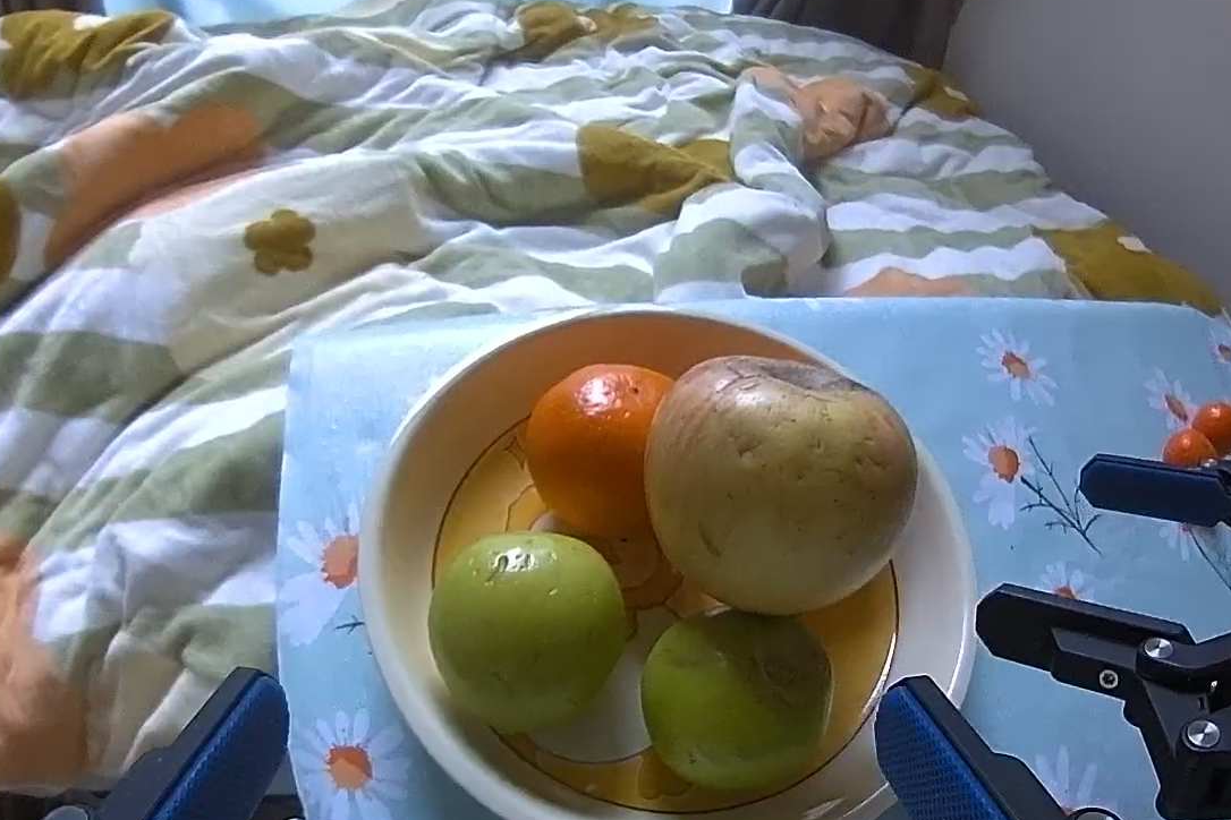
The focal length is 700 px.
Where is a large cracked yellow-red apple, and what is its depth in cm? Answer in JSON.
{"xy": [781, 471], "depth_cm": 14.6}
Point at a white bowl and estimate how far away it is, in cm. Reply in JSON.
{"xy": [460, 430], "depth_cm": 24.1}
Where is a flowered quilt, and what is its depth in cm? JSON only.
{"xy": [82, 307], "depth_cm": 47.2}
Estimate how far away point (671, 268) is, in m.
0.521
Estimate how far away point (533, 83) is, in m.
0.850
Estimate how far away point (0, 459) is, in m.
0.424
